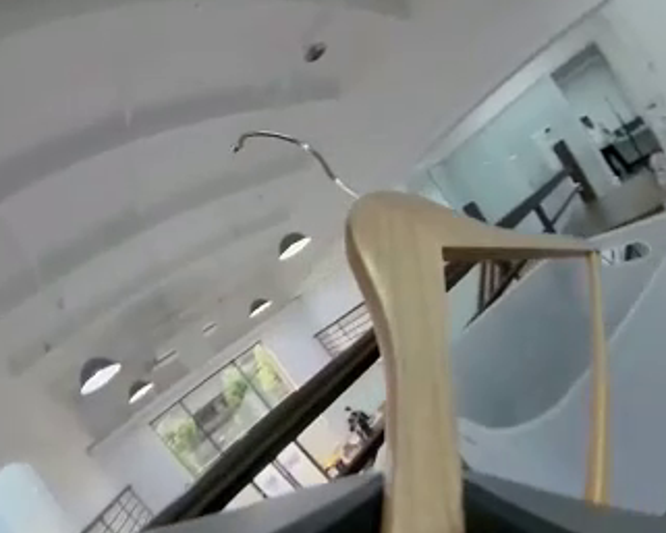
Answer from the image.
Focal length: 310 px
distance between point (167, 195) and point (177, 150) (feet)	2.2
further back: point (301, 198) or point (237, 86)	point (301, 198)
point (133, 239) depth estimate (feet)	13.3
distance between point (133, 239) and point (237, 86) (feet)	7.6
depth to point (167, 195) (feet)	12.9
